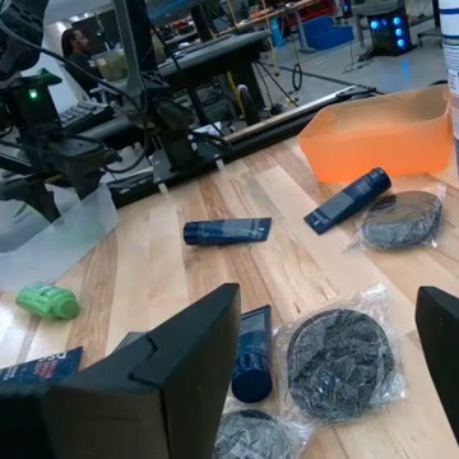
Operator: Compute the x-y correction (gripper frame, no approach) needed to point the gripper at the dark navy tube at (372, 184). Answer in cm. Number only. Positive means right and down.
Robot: (8.1, 5.7)
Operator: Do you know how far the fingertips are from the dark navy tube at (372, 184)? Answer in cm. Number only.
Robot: 37.1
